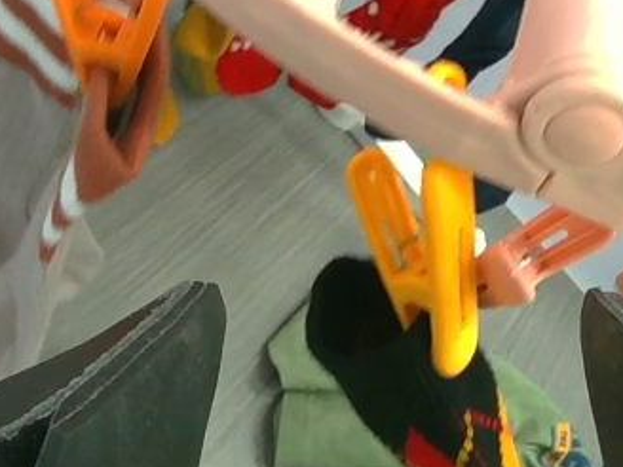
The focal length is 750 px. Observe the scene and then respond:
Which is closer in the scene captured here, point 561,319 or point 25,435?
point 25,435

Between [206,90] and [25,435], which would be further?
[206,90]

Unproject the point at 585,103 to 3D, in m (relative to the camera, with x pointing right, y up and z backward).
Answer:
(0.051, 0.024, -0.133)

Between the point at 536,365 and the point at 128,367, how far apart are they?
0.628 m

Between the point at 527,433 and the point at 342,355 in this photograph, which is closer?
the point at 342,355

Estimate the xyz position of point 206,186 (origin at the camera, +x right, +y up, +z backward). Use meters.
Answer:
(-0.080, 0.036, -0.593)

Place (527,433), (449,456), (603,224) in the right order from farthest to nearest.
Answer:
1. (527,433)
2. (449,456)
3. (603,224)

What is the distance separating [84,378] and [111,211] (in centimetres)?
46.8

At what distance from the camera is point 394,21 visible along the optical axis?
1.561 ft

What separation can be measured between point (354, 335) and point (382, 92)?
8.3 centimetres

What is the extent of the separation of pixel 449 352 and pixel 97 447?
109 millimetres

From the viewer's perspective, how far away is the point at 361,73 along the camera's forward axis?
0.148 meters

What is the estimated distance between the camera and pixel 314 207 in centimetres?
63.3

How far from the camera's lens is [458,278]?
17.5 cm

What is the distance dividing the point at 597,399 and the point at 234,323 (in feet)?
1.448

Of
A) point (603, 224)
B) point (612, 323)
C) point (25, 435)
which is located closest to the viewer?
point (25, 435)

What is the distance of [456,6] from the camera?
70.3cm

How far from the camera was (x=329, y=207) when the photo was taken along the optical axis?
63.9cm

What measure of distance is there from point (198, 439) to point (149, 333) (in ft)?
0.101

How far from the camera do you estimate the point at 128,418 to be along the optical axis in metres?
0.103

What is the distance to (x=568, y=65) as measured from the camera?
13.5 cm

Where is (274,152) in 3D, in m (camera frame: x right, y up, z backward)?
(-0.030, 0.068, -0.636)

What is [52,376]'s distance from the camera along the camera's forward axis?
0.099 metres
